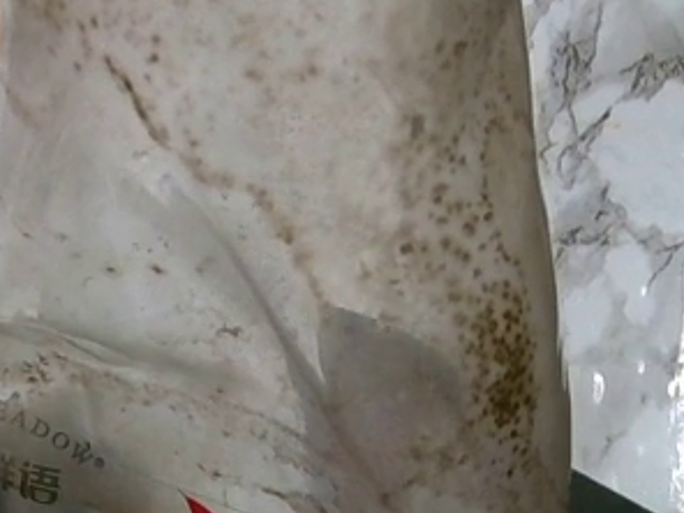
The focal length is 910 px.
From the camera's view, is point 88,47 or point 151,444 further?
point 151,444

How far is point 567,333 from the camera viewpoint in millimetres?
287

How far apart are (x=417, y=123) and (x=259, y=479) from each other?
36mm

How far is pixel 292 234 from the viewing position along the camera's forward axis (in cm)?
6.7

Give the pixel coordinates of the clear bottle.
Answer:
[276, 313]

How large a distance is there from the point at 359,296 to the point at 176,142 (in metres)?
0.02

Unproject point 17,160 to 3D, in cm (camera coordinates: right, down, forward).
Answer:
(-2.7, -0.8, 7.4)

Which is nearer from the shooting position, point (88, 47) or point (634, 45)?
point (88, 47)

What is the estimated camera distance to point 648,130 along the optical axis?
1.021ft

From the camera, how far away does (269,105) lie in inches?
2.50

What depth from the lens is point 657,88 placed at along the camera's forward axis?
31.7 cm

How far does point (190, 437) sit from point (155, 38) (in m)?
0.04

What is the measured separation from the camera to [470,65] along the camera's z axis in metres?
0.07

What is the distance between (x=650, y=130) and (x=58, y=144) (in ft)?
0.90

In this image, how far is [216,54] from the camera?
63mm

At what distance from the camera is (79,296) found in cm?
7.8

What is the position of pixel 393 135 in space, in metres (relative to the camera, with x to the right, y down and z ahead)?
(0.004, -0.009, 0.065)
